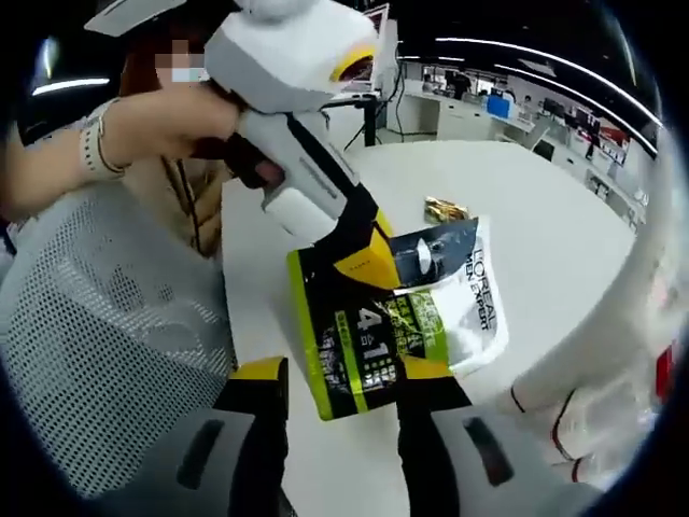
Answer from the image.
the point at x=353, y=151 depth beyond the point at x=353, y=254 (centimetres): 34
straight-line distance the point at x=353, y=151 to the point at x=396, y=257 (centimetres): 40
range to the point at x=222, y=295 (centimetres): 20
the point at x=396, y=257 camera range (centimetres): 14
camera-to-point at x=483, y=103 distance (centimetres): 235
